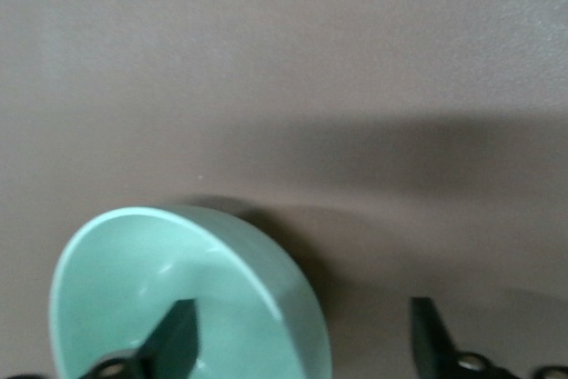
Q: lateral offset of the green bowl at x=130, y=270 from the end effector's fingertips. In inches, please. 3.5 inches to the left
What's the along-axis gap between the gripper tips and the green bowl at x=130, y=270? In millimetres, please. 51 millimetres
